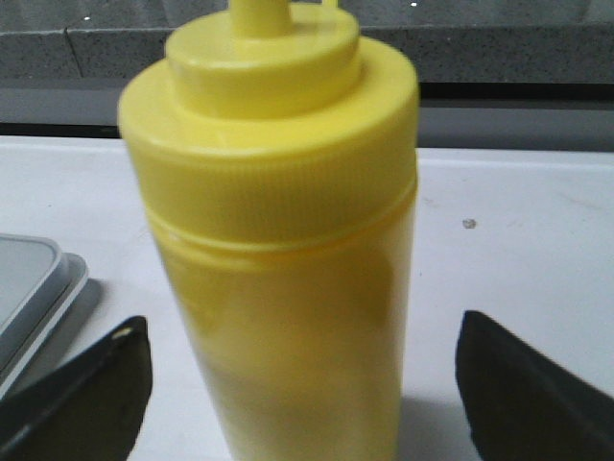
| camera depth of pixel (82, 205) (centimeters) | 35.4 |
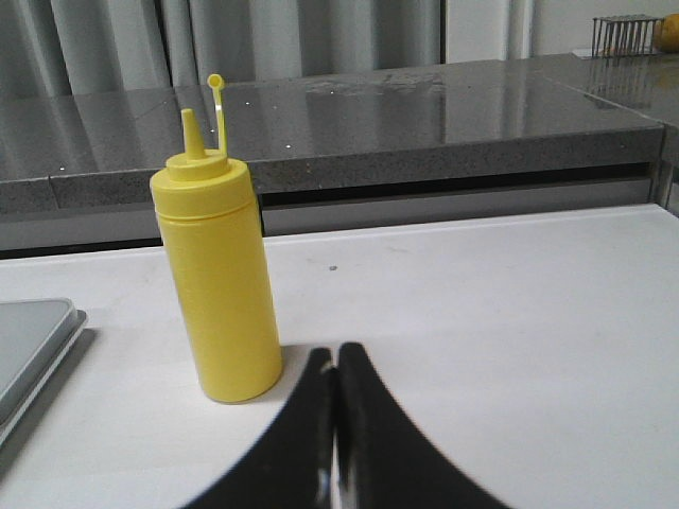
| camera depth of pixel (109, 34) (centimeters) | 110.3 |
